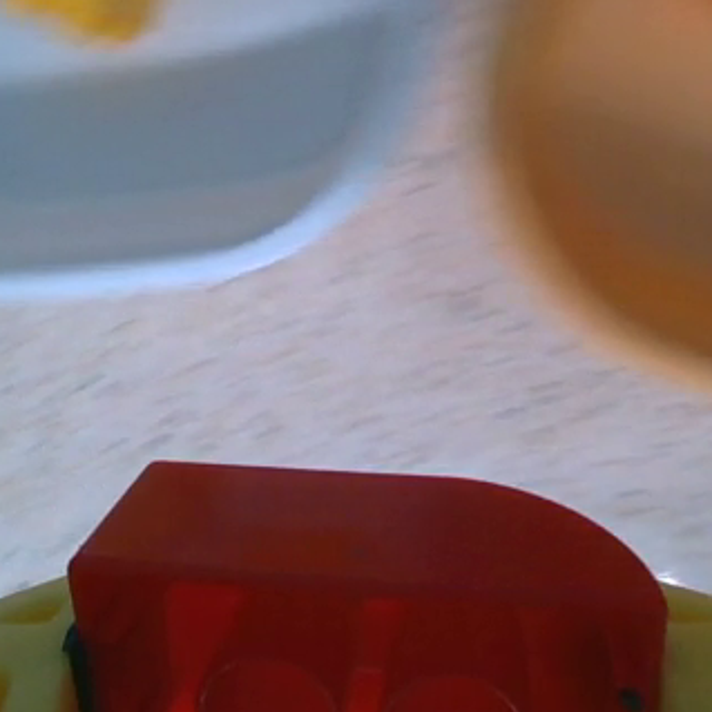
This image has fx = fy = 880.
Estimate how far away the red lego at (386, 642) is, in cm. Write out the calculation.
True span ~ 4.7 cm
Edge pixels: (83, 642), (661, 642)
Apparent span = 661 - 83 = 578 px
Distance from the camera = focal length * true span / apparent span = 880 * 4.7 / 578 = 7.2 cm
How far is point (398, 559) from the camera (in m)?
0.072
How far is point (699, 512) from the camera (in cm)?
22.5
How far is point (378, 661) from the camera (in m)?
0.071
